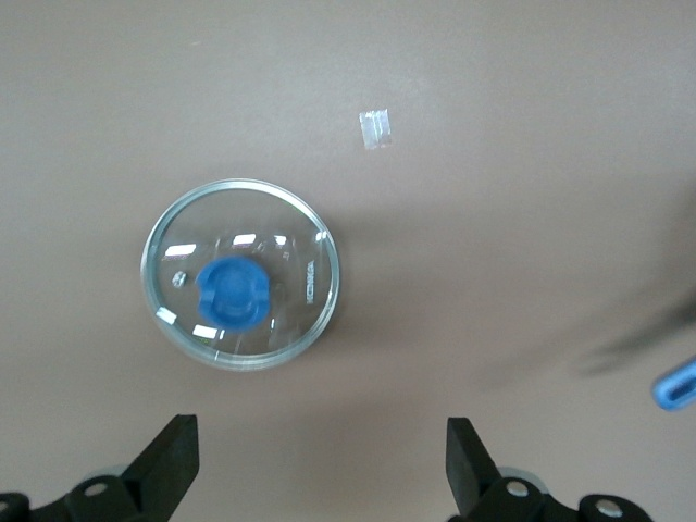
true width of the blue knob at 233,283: 5.4 centimetres
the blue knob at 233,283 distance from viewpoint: 33.9 centimetres
